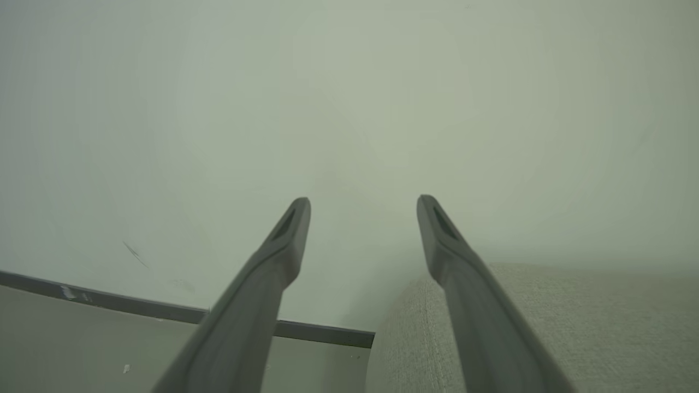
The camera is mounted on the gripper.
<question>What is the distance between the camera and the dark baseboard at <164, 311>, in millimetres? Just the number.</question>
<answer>541</answer>
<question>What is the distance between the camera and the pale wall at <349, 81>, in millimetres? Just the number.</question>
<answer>314</answer>
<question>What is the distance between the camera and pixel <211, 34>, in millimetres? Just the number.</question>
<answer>306</answer>
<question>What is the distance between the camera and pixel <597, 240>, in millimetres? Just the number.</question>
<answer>373</answer>
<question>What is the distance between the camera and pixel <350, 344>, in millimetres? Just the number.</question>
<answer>531</answer>
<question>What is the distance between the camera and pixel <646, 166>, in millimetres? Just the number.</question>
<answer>318</answer>
